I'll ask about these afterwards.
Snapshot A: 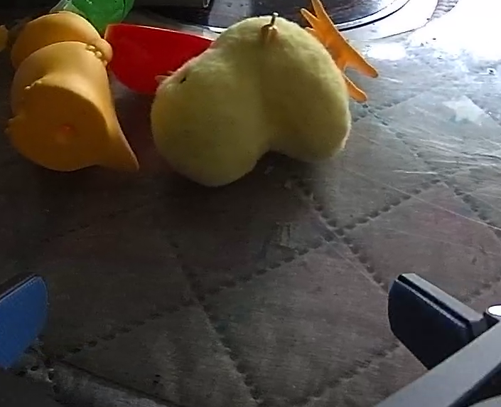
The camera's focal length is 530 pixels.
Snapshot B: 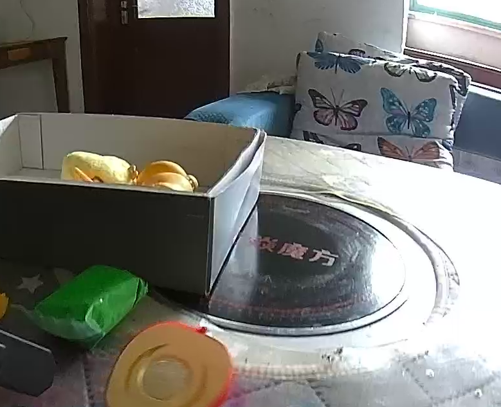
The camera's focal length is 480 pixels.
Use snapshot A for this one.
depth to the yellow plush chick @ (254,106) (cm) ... 19.5
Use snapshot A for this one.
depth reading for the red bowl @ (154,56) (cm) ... 22.4
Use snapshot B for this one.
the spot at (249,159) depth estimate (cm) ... 37.7
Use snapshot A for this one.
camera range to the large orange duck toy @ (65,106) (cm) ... 18.4
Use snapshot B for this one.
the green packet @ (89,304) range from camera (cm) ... 24.0
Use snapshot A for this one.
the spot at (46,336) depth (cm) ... 16.6
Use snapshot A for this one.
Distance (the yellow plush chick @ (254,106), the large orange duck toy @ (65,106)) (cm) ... 7.0
